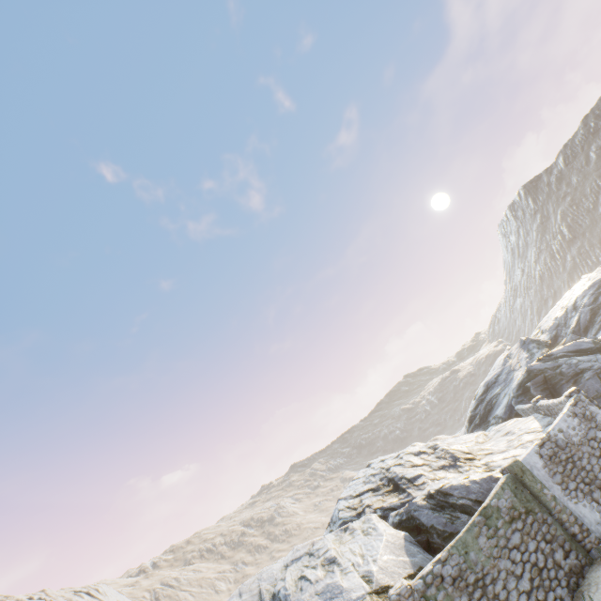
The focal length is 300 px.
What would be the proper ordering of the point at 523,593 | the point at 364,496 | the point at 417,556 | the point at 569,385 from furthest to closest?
the point at 569,385 > the point at 364,496 > the point at 417,556 > the point at 523,593

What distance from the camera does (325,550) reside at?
13.0 meters

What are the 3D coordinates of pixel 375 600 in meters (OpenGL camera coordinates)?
(2.43, -9.77, -9.79)

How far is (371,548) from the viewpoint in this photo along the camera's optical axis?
39.2ft

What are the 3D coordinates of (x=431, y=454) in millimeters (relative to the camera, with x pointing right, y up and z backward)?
(9189, -10770, -21078)

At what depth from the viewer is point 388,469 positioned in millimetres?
21203

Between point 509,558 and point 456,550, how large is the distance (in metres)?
1.72

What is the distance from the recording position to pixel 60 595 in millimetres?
48844

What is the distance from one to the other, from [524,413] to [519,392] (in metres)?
2.00

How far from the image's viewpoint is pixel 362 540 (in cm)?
1280

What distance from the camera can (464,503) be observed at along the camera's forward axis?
12781 millimetres

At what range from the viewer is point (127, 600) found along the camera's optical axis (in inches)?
2130

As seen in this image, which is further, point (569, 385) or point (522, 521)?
point (569, 385)

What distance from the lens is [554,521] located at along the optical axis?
1051 centimetres

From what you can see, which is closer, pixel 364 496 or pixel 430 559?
pixel 430 559

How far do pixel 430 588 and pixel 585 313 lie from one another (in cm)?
3155

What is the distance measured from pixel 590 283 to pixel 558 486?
30.3 metres

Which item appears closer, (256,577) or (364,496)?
(256,577)

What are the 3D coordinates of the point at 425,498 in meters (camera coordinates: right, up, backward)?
(5.80, -9.14, -13.90)

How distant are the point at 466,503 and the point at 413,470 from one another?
677 cm

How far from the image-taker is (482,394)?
106 feet

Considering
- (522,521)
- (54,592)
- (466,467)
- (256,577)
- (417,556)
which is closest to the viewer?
(522,521)

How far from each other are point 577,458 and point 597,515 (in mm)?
1928
